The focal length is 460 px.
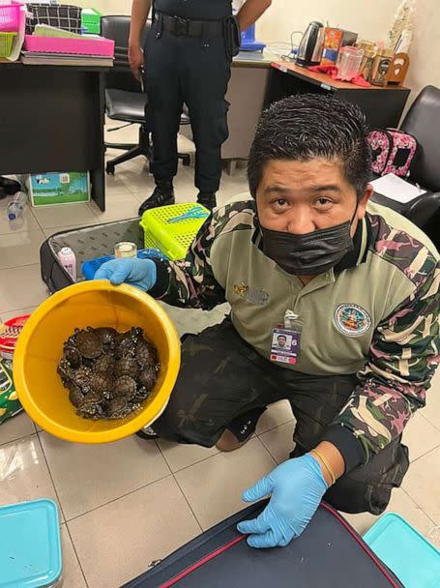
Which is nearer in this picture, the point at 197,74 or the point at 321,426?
the point at 321,426

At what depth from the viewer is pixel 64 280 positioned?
1.64 meters

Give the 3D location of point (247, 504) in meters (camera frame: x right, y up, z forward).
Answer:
(0.08, -0.59, 1.29)

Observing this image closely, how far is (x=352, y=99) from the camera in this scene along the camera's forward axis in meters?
2.59

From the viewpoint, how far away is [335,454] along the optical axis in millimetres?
910

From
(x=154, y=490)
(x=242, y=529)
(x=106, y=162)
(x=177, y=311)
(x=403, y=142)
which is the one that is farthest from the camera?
(x=106, y=162)

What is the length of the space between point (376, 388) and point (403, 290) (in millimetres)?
224

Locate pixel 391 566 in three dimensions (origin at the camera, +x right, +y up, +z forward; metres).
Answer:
(0.44, -0.70, 1.19)

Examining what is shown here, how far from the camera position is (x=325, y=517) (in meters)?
0.93

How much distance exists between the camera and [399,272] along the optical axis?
3.12 feet

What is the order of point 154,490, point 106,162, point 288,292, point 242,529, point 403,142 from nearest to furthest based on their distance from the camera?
point 242,529 < point 288,292 < point 154,490 < point 403,142 < point 106,162

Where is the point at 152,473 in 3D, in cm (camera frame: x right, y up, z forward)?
(-20, -52, 134)

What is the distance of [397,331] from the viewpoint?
3.24 feet

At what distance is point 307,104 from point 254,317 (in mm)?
536

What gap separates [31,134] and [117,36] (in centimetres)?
102

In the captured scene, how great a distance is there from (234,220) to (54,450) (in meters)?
0.86

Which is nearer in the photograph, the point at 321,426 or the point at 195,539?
the point at 195,539

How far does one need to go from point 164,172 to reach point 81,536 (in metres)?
1.84

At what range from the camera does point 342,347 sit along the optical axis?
1091 mm

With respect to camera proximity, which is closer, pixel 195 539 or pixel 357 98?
pixel 195 539

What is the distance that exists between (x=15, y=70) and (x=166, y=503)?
201cm

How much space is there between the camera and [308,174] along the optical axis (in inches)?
32.1

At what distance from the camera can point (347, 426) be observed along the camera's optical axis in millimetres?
944
